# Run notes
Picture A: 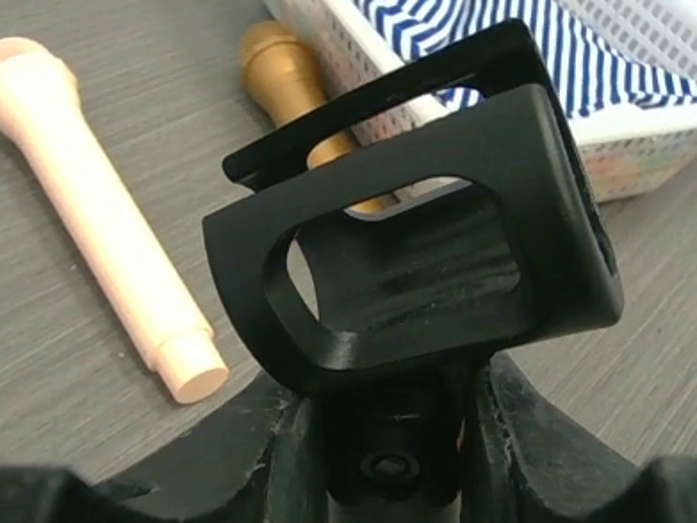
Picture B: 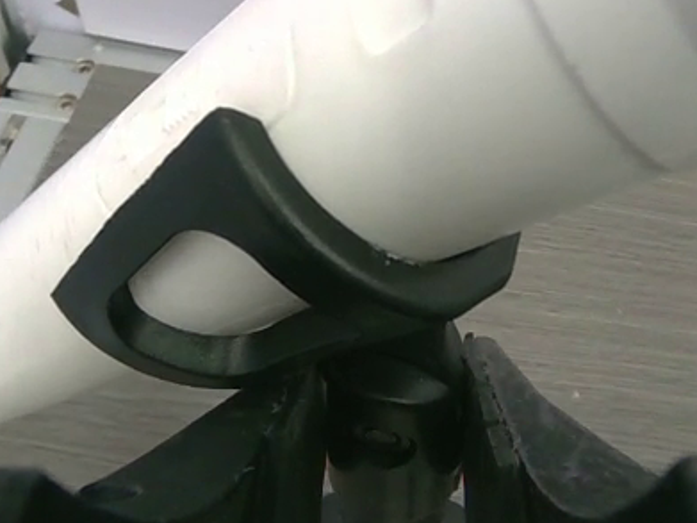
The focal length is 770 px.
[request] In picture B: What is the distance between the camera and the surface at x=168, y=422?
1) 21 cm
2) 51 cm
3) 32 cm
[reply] 3) 32 cm
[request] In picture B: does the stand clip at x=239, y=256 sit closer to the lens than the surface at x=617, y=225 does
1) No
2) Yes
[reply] 2) Yes
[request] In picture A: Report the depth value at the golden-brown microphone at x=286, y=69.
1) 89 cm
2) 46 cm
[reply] 2) 46 cm
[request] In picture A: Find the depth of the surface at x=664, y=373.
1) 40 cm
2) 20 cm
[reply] 1) 40 cm
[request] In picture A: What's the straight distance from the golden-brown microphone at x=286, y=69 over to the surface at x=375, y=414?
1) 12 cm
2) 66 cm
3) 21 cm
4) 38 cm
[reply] 4) 38 cm
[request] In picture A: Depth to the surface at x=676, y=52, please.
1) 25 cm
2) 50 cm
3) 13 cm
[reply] 2) 50 cm
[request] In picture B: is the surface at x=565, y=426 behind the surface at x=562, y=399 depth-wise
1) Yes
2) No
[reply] 2) No
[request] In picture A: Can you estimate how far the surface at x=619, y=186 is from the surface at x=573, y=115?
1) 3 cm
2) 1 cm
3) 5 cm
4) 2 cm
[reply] 3) 5 cm
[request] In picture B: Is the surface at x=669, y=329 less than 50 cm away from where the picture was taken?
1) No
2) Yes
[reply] 2) Yes
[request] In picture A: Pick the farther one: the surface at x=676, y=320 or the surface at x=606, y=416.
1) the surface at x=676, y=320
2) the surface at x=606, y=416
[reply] 1) the surface at x=676, y=320
